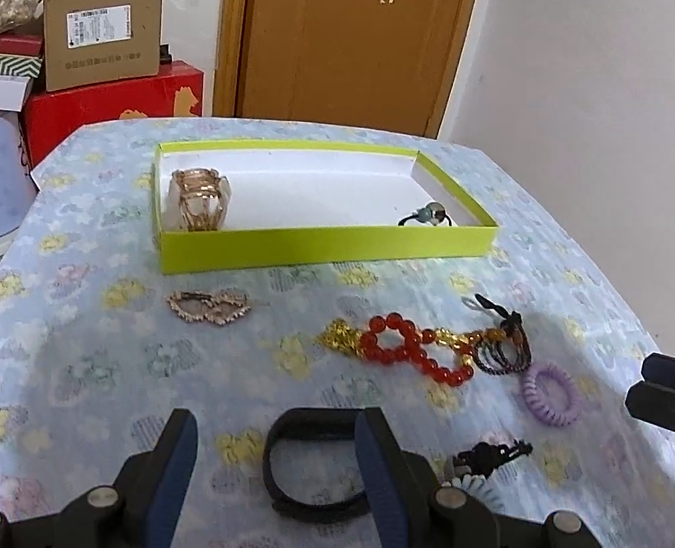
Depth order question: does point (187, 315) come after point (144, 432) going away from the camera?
yes
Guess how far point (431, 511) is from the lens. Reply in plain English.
Around 7.2 cm.
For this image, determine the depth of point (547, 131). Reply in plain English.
124.1 cm from the camera.
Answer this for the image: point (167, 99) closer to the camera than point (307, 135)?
no
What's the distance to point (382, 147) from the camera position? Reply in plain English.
I'd estimate 42.9 cm.
